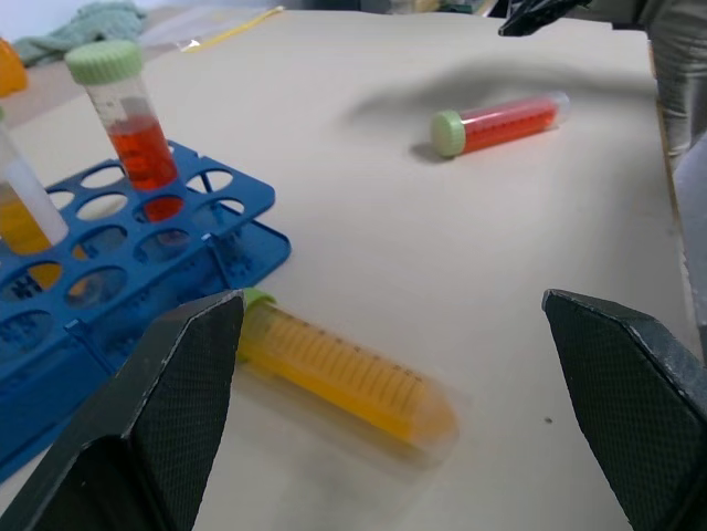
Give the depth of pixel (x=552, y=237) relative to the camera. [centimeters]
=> 26.7
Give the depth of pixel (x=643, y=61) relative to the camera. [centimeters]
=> 48.1
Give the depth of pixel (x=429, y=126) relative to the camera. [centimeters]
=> 38.6
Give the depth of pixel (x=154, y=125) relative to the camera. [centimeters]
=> 24.7
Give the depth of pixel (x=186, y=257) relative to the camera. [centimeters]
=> 21.3
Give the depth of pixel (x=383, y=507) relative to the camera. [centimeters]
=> 16.2
